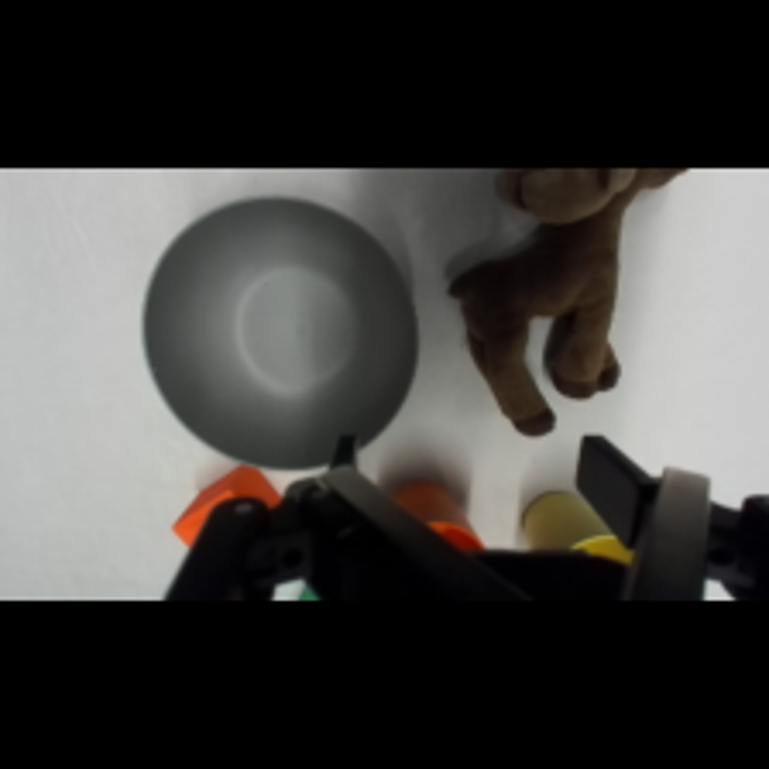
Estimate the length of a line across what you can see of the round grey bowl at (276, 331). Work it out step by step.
Physical size ~ 17.2 cm
Edge pixels: (162, 391), (395, 275)
Size in pixels = sqrt((395 - 162)**2 + (391 - 275)**2) = 260 px
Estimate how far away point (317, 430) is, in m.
0.31
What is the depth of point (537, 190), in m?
0.25
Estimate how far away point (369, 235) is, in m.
0.25
